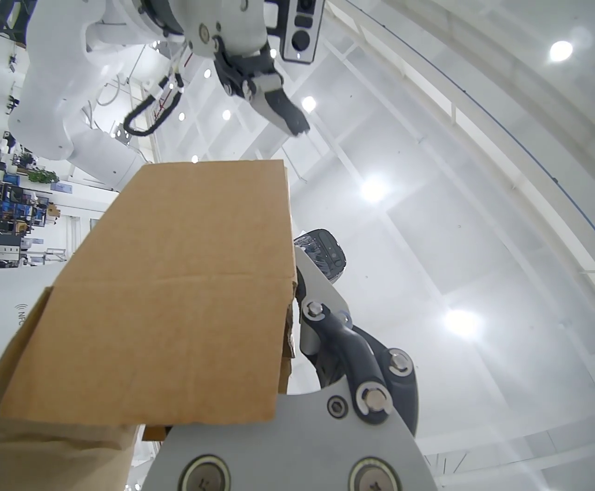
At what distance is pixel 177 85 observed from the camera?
22.6cm

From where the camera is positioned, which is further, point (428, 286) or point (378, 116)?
point (378, 116)

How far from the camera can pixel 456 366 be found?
542.5cm

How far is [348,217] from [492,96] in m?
4.241

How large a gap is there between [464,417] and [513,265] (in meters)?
4.074

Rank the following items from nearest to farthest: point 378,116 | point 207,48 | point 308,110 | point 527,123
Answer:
1. point 207,48
2. point 527,123
3. point 378,116
4. point 308,110

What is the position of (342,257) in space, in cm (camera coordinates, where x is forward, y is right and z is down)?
(61.6, 14.5, 1.8)

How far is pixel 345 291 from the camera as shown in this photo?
702.3 centimetres

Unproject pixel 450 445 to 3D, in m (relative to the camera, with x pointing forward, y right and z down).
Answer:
(5.543, 4.366, 5.267)

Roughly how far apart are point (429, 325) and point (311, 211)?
4909 mm

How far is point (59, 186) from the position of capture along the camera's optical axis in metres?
6.740

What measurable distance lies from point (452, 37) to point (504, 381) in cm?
808.9

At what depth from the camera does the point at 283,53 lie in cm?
21.6

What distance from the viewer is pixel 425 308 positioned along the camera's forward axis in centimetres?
580.6

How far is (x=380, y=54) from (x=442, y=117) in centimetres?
256.9

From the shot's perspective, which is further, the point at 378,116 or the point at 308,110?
the point at 308,110

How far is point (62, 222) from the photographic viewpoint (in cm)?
712.8

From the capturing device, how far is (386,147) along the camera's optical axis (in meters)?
6.323

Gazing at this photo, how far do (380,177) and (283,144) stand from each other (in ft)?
13.753

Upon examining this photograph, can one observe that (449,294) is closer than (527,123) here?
No

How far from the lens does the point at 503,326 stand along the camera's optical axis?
190.97 inches

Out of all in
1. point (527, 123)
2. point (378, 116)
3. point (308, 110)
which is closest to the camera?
point (527, 123)

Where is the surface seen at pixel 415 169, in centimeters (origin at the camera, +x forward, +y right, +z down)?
(585.6, 336.6, -218.6)
